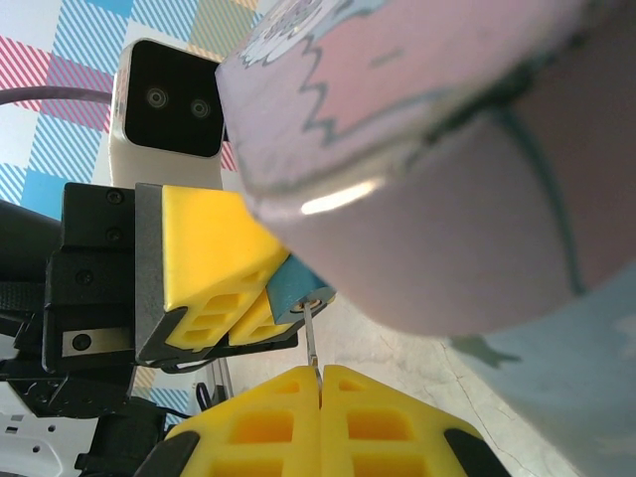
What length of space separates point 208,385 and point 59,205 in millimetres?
367

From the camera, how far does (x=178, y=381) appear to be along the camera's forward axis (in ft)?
2.387

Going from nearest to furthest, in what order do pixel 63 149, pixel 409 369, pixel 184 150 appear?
pixel 184 150 → pixel 409 369 → pixel 63 149

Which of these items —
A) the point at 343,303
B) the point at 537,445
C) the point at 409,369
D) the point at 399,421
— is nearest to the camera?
the point at 399,421

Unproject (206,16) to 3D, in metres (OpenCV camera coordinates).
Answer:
(-0.171, -0.357, 0.618)

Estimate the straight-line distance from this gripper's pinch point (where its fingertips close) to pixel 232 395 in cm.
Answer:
43.4

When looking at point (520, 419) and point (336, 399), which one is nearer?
point (336, 399)

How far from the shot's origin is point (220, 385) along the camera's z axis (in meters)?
0.532

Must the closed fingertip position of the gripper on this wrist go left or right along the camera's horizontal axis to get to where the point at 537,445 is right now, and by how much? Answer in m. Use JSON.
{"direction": "right", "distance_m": 0.072}

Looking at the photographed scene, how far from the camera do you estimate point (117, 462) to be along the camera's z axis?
0.371 metres

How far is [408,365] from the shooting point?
19.4 centimetres

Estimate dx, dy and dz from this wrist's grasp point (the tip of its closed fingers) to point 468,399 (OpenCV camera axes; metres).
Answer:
(0.061, 0.029, 0.063)

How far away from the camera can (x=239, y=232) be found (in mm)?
99

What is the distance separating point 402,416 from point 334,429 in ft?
0.044

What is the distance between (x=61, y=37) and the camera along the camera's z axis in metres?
0.564

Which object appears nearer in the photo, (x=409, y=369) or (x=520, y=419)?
(x=520, y=419)

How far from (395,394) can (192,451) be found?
3.8cm

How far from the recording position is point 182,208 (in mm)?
102

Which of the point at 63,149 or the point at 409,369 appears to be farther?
the point at 63,149

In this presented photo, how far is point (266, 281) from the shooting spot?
109 millimetres

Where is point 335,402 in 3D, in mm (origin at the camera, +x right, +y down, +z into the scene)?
(4, 30, 72)

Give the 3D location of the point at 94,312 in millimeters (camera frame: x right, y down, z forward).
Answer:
(-79, 26, 140)

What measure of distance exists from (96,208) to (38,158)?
22.56 inches

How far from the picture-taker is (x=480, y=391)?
0.497 feet

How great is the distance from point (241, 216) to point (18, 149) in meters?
0.650

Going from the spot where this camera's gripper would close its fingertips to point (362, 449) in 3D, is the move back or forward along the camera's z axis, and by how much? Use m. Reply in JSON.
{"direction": "back", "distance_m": 0.034}

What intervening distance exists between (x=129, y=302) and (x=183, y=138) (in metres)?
0.071
